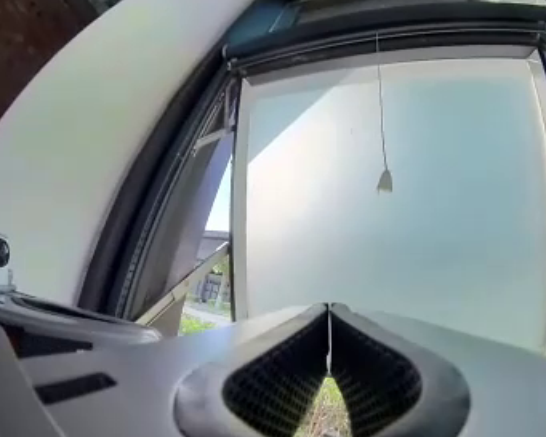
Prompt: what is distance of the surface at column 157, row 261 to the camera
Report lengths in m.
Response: 0.466 m

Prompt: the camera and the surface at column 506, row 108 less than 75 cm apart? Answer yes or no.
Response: Yes

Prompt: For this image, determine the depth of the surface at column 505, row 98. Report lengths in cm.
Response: 33.0 cm

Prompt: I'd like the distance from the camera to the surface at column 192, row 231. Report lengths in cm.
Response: 59.5 cm

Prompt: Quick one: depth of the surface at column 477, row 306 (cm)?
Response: 37.3 cm

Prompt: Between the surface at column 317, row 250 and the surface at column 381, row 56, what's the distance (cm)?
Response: 48.5 cm

